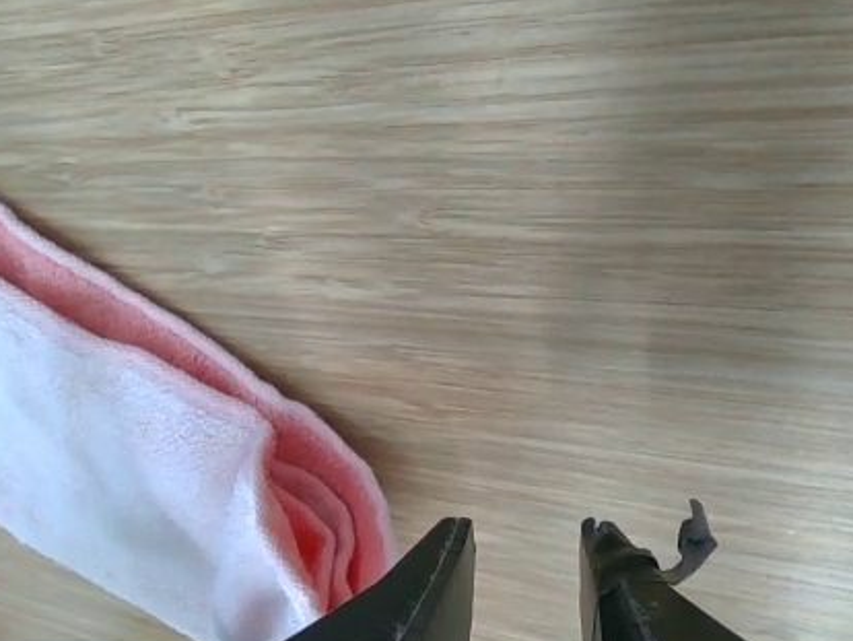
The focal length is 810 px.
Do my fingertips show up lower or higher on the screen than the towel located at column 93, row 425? lower
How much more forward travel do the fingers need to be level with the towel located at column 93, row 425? 7.2 centimeters
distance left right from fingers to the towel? left by 12.9 centimeters
